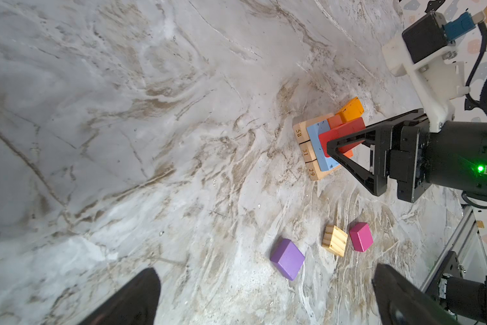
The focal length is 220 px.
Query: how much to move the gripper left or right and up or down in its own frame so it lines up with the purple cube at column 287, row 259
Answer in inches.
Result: right by 0.8 inches, down by 4.7 inches
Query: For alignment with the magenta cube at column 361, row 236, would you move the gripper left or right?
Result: right
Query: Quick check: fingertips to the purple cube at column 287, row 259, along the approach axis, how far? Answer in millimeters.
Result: 110 millimeters
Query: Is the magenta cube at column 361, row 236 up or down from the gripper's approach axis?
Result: down
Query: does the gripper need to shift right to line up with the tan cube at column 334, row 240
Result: yes
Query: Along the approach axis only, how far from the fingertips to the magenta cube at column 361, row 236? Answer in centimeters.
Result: 17.7 centimeters
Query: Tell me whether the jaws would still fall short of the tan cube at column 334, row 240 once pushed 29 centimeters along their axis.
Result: no
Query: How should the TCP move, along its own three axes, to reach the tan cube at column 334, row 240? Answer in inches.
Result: right by 3.5 inches, down by 5.5 inches, forward by 6.0 inches
